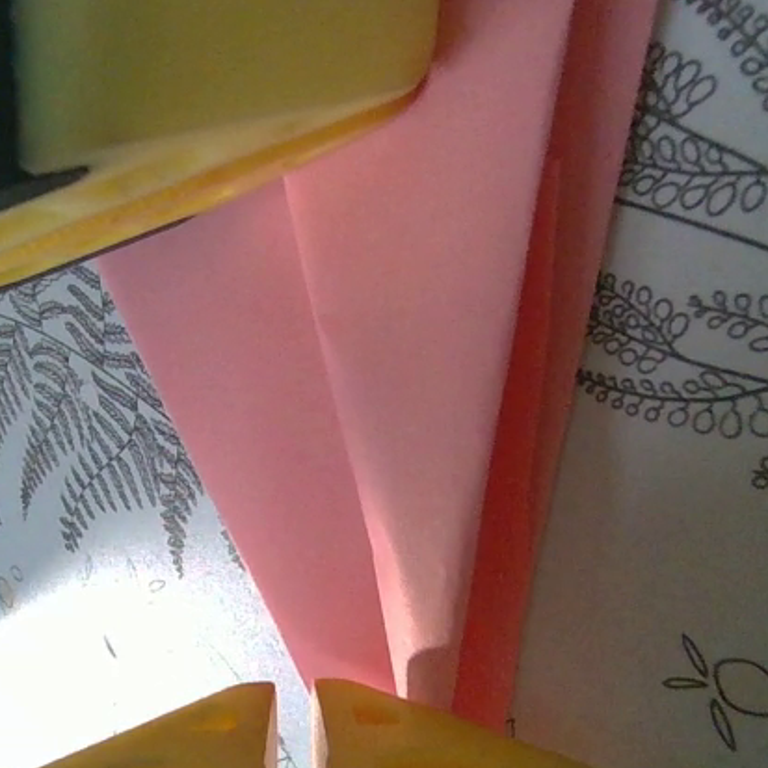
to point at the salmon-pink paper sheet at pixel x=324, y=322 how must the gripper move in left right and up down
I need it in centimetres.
right: 0.4, then up: 4.6
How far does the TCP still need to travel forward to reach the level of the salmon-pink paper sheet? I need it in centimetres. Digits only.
2.1
